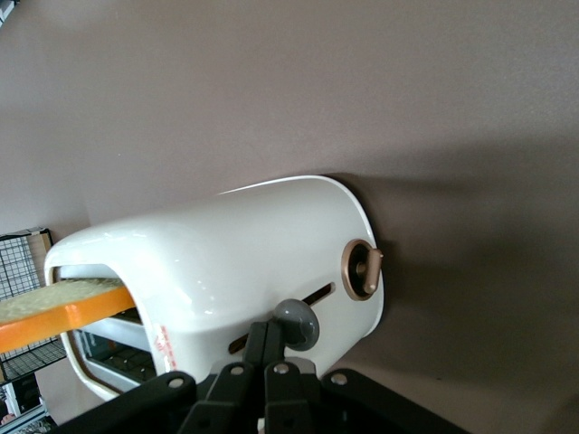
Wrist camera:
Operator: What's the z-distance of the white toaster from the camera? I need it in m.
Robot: 0.157
